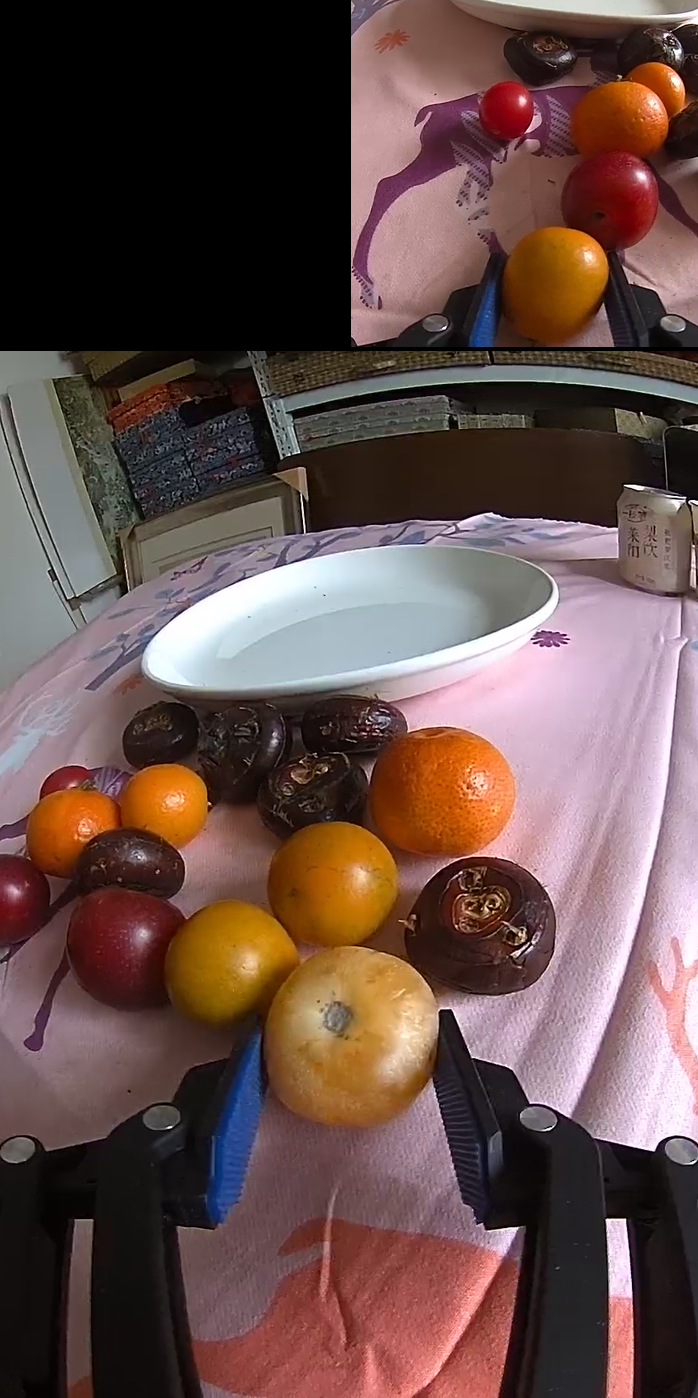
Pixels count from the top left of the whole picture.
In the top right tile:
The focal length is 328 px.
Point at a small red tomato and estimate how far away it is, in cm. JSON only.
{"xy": [505, 110], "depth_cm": 15.6}
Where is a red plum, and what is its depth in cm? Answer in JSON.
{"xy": [609, 200], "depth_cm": 11.5}
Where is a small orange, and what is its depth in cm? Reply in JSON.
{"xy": [554, 284], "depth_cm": 9.5}
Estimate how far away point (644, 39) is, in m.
0.190
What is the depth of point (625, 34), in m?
0.208
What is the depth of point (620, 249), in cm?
12.5
